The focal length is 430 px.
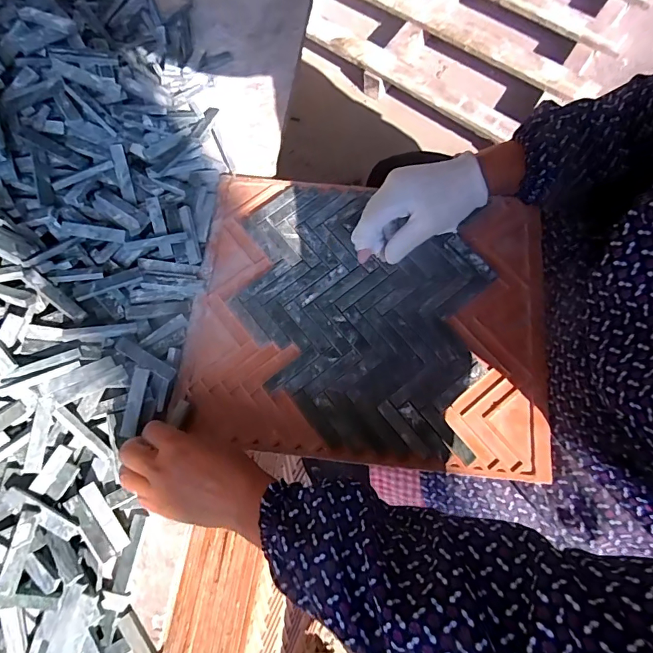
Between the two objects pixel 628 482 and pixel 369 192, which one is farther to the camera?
pixel 369 192

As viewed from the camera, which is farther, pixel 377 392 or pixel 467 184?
pixel 377 392

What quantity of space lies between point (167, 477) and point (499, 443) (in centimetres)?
29.3

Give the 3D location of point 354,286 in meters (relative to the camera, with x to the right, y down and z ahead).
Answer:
(0.029, -0.042, 0.445)

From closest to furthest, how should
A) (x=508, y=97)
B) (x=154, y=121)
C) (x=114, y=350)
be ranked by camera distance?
(x=114, y=350), (x=154, y=121), (x=508, y=97)

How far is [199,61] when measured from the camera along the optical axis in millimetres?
525

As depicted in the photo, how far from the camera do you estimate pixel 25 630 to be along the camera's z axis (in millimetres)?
352

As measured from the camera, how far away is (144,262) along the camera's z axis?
0.446 meters

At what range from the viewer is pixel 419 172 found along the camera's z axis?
14.99 inches

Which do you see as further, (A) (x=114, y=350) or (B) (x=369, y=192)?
(B) (x=369, y=192)

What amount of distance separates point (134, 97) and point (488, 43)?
86.3 centimetres

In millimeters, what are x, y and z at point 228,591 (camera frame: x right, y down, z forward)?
(-120, 324, 524)

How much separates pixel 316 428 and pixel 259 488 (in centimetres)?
8.9

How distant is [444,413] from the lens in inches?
16.18

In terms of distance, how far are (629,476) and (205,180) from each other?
497mm

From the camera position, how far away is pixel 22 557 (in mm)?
343

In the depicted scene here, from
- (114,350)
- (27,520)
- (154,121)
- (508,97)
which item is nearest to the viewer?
(27,520)

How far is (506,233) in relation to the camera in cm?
46.5

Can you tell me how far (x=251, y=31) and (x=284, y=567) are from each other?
0.602 metres

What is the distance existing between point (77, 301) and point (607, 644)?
457 millimetres

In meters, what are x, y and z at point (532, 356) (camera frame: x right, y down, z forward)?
(0.202, 0.030, 0.420)

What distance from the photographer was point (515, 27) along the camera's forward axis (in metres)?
1.009

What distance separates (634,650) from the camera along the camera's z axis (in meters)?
0.186
